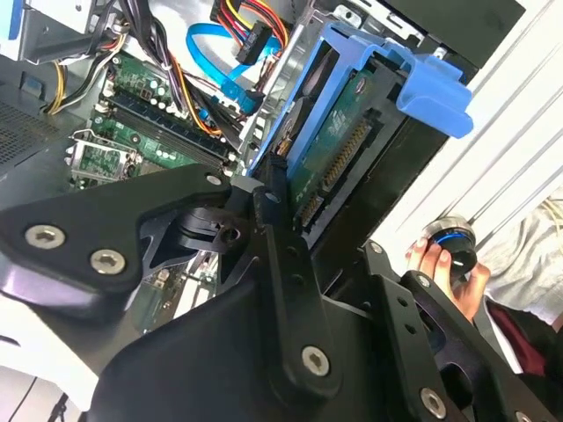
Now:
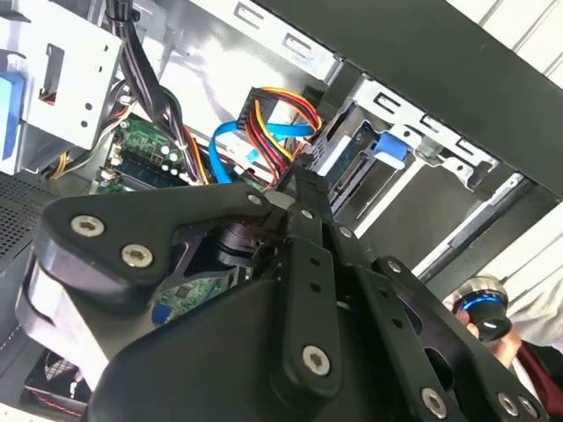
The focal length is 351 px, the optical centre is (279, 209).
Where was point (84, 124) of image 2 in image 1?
[78, 8]
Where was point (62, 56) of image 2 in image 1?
out of view
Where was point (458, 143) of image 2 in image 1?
[389, 17]
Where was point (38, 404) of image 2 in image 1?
hidden
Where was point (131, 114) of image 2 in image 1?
[122, 50]
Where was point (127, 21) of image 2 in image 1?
out of view
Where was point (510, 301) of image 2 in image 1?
[478, 242]
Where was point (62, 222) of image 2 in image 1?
on the gripper
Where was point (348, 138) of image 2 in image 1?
[303, 27]
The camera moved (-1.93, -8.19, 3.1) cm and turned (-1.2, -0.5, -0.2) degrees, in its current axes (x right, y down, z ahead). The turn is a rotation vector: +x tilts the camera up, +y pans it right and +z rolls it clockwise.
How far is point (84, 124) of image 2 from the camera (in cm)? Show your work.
Match in image 1: (78, 8)
Lens distortion: small
Without the rotation = (78, 8) rotated by (1.2, 0.5, 0.2) degrees = (80, -2)
Parallax in y = -2 − 124 = -126 px
Pixels from centre = -2 − 209 = -211 px
Depth = (focal length × move down − pixels from centre × move ahead) ÷ parallax = (351 × (-8.19) − (-211) × 3.1) ÷ (-126) = (-2874.69 − (-654.1)) ÷ (-126) = -2220.59 ÷ (-126) = 17.6 cm
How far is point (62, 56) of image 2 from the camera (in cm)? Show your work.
Match in image 1: out of view, so can't triangulate
Depth by eye ≈ 15.7 cm
